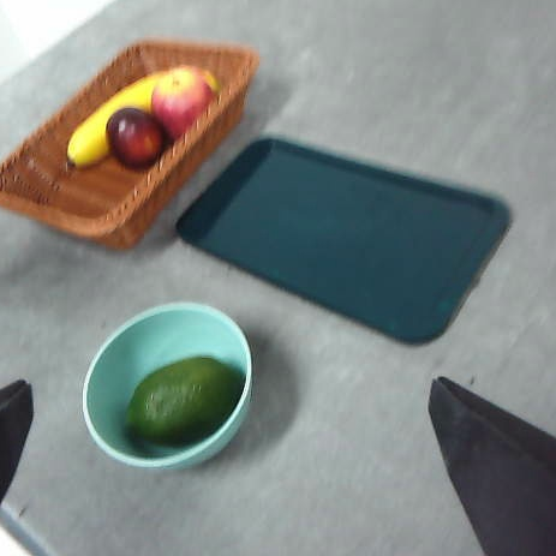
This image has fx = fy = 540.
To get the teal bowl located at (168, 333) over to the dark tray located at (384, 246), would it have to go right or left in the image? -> right
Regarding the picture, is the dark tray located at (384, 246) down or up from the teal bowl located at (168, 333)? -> up
